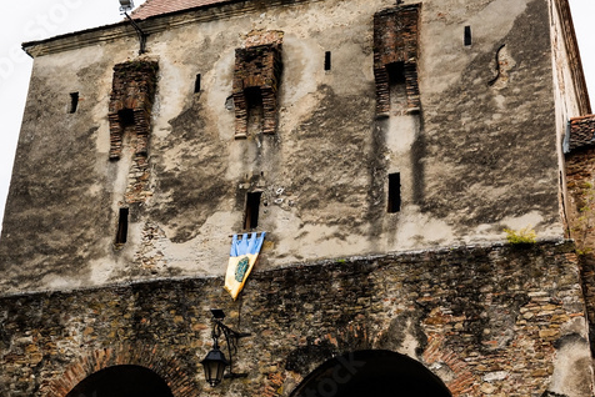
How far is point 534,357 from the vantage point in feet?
39.1

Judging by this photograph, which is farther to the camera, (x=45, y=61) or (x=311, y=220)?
(x=45, y=61)

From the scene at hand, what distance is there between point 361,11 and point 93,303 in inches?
256

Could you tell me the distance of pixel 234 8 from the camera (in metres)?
16.6

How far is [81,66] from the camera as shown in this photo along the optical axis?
56.8 feet

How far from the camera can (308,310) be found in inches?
526

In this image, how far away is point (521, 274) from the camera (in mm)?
12489

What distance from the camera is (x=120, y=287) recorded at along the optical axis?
14.6m

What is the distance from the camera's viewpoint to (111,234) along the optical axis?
15.3 m

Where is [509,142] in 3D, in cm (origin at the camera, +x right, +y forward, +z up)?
(314, 1364, 82)

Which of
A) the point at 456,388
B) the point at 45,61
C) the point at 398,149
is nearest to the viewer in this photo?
the point at 456,388

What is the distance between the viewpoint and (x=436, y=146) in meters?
14.1

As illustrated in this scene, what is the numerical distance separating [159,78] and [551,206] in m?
7.37

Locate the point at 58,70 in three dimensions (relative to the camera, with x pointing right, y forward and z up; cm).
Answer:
(-438, 1748, 233)

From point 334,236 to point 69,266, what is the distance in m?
4.50

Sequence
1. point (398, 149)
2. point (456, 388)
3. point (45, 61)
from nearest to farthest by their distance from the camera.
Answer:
1. point (456, 388)
2. point (398, 149)
3. point (45, 61)

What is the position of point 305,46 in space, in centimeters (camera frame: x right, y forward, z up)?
(15, 1580, 254)

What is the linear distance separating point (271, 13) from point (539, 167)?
5720 millimetres

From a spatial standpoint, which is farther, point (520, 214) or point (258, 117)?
point (258, 117)

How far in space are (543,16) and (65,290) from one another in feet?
28.4

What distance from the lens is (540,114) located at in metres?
13.7

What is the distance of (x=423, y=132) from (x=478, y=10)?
2.33 m
